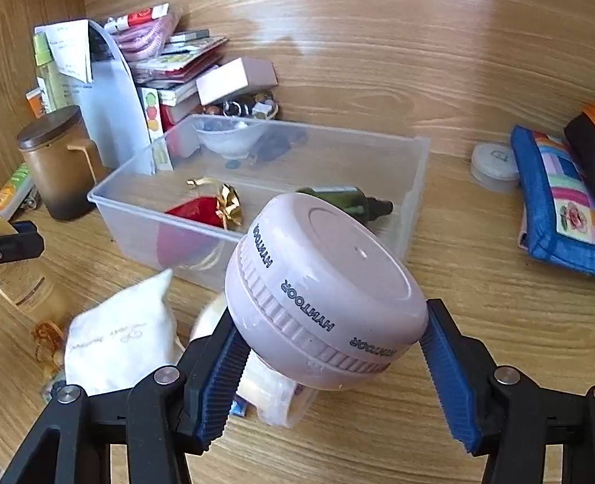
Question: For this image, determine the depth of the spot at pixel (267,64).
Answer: The picture puts the spot at pixel (267,64) at a depth of 39.4 cm.

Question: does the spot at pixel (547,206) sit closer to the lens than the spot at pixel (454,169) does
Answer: Yes

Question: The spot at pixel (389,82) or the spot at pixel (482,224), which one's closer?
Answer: Of the spot at pixel (482,224) and the spot at pixel (389,82), nearest the camera position is the spot at pixel (482,224).

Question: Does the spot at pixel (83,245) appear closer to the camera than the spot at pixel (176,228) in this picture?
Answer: No

